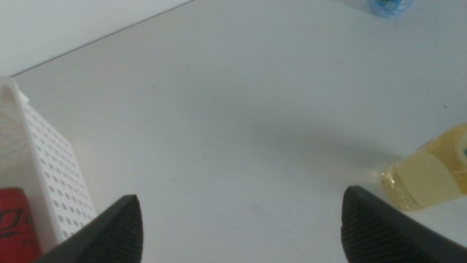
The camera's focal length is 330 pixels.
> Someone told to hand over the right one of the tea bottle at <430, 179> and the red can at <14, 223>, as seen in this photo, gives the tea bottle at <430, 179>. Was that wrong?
no
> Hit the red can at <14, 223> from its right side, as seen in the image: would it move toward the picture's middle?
no
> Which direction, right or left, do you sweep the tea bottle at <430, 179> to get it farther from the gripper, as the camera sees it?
right
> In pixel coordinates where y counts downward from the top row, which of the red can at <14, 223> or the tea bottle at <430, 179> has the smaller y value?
the tea bottle
